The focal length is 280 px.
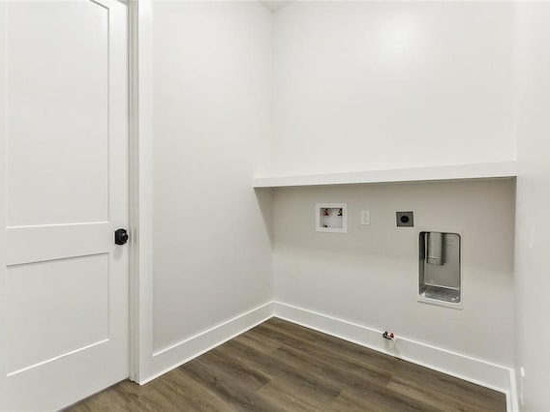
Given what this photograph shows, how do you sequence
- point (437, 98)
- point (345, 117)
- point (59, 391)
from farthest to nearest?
point (345, 117) → point (437, 98) → point (59, 391)

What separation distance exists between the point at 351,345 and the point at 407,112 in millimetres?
1699

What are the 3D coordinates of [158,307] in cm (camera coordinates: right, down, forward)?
(-73, 63, 173)

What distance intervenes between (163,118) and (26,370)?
1473mm

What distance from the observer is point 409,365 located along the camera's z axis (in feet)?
6.01

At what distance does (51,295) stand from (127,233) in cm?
46

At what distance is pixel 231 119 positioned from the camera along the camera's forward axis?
87.8 inches

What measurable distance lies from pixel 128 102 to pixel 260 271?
1.65 m

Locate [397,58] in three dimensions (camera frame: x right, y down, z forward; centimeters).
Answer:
(84, -102, 196)

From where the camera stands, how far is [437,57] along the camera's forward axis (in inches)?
71.0

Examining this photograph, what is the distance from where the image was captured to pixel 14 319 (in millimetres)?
1261

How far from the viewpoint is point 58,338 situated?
4.57 ft

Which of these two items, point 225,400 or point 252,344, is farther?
point 252,344

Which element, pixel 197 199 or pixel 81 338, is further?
pixel 197 199

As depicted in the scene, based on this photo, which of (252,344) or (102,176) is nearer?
(102,176)

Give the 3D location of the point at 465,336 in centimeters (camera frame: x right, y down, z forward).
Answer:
(115, 79, 172)

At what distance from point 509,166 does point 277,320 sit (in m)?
2.00

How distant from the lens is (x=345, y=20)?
2.19 metres

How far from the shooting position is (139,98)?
1.61 metres

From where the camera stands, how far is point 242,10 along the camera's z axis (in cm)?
232

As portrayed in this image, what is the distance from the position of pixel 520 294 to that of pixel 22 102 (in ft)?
8.07

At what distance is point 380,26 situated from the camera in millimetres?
2028

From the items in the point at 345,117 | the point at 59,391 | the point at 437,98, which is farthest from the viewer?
the point at 345,117
